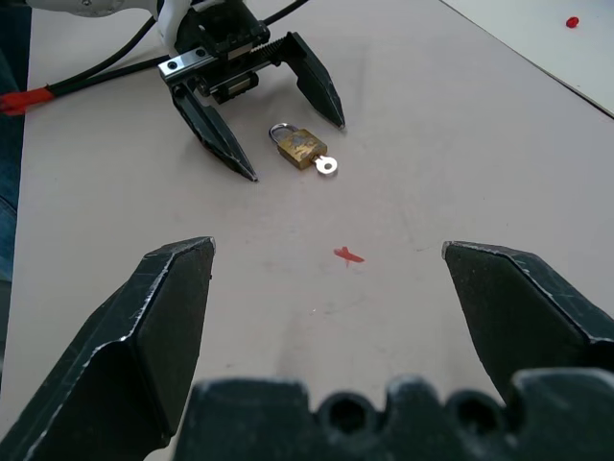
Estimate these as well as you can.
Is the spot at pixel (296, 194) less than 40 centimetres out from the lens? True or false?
true

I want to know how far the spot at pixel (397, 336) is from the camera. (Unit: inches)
About 6.7 inches.

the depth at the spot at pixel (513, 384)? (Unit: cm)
I'd say 5.2 centimetres.

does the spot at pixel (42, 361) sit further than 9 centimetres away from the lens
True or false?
true

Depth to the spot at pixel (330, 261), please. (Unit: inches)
Somewhere near 7.8 inches.

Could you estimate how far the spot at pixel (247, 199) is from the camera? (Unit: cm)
Roughly 22.5 centimetres from the viewpoint.

